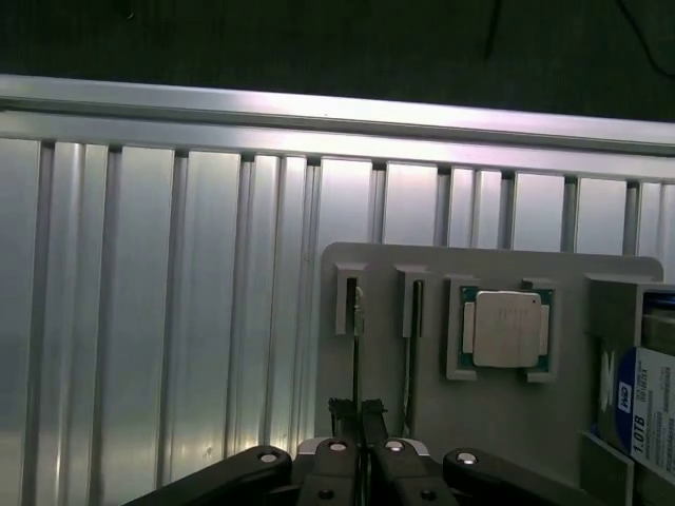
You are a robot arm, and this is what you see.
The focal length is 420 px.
The range from the camera to pixel (x=519, y=138) is 0.26 m.
The distance of pixel (x=519, y=138) from the table at (x=137, y=316) is about 0.26 m.
In this image, the depth of the table at (x=137, y=316) is roughly 0.25 m.
The Euclidean distance from the grey holder at (x=476, y=421) to pixel (x=231, y=78) measures 1.06 m.
From pixel (x=544, y=28) to pixel (x=454, y=369) it is 1.23 m.
Seen from the camera, the grey holder at (x=476, y=421) lies at a depth of 0.25 m.
